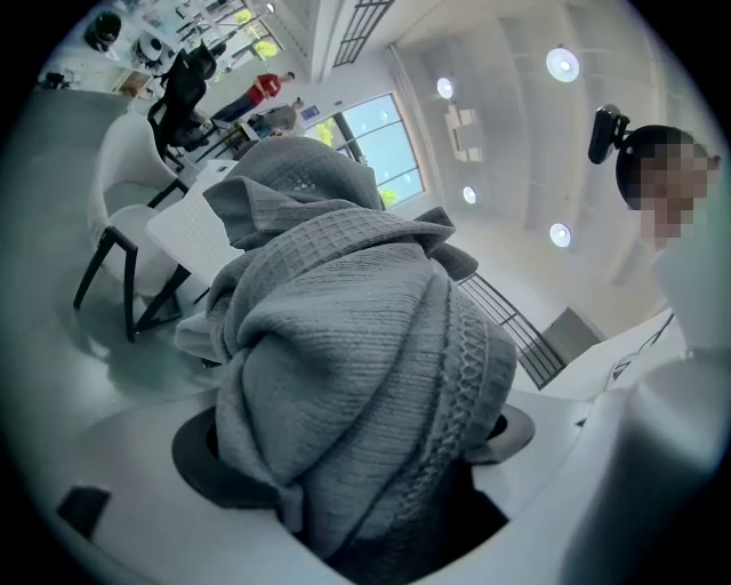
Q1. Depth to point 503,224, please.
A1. 14 ft

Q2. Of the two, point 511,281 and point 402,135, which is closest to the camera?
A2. Point 511,281

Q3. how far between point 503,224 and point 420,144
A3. 12 ft

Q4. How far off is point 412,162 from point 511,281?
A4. 16 ft

